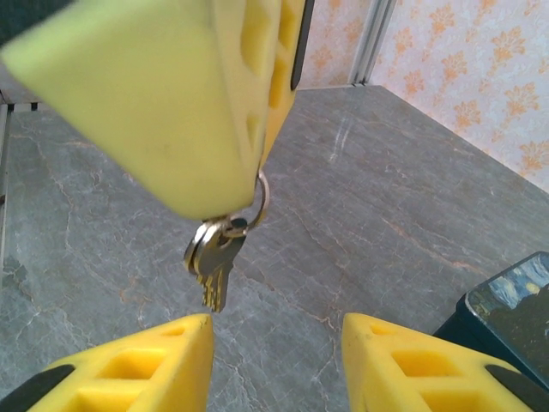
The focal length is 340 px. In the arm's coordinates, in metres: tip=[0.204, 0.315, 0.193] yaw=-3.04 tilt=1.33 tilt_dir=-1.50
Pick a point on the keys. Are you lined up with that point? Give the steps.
Keys: at (212, 257)
Going straight down, the gripper lands: below the image
Offset right in the image ≈ -0.019 m
Offset up in the image ≈ -0.004 m
Image right, in the arm's axes = (cos(yaw), sin(yaw)) = (cos(-3.04), sin(-3.04)) = (-0.995, -0.101)
Image up, in the arm's axes = (-sin(yaw), cos(yaw)) = (0.101, -0.995)
Move = offset right * image right + offset up * image up = -0.019 * (-0.995, -0.101) + (-0.004) * (0.101, -0.995) = (0.019, 0.006) m
Target = tip + move = (0.204, 0.315) + (0.019, 0.006) = (0.223, 0.321) m
Length of the move = sqrt(0.019^2 + 0.006^2) = 0.01992 m
Lined up (within 0.02 m)? 0.01992 < 0.02, so yes
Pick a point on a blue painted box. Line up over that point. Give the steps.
Blue painted box: at (515, 300)
Going straight down, the gripper lands: below the image
Offset right in the image ≈ 0.197 m
Offset up in the image ≈ 0.098 m
Image right, in the arm's axes = (cos(yaw), sin(yaw)) = (cos(-3.04), sin(-3.04)) = (-0.995, -0.101)
Image up, in the arm's axes = (-sin(yaw), cos(yaw)) = (0.101, -0.995)
Move = offset right * image right + offset up * image up = 0.197 * (-0.995, -0.101) + 0.098 * (0.101, -0.995) = (-0.186, -0.117) m
Target = tip + move = (0.204, 0.315) + (-0.186, -0.117) = (0.018, 0.198) m
Length of the move = sqrt((-0.186)^2 + (-0.117)^2) = 0.220 m
Lined up already (within 0.02 m)? 0.220 >= 0.02, so no
